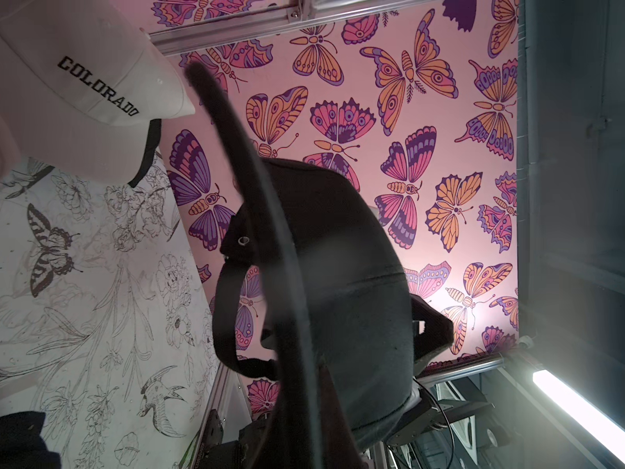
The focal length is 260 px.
1. Tell me the distance from the viewpoint to point (336, 146).
26.5 inches
2. Distance from point (18, 204) to point (60, 159)?
2.2 inches
3. Estimate how far from the lens point (490, 315) is.
33.7 inches
4. How far into the scene is point (183, 422), counting from the camera?
18.5 inches
5. Checking: how far is point (215, 64) from my camera right now?
23.6 inches
6. I want to know how far point (18, 204) is from the camera.
10.2 inches
7. What depth does the camera see point (100, 371) at?
12.5 inches
